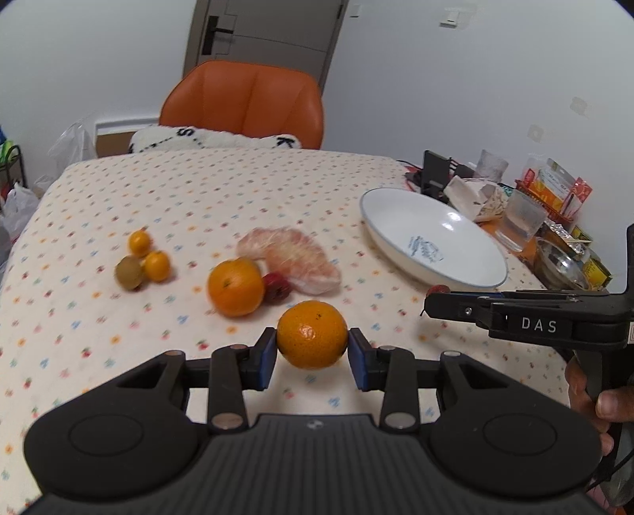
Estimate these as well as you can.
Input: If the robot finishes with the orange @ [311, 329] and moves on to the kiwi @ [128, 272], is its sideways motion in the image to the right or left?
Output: Left
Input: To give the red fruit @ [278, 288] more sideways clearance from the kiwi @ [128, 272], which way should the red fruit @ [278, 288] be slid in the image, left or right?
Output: Right
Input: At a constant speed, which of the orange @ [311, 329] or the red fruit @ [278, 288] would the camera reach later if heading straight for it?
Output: The red fruit
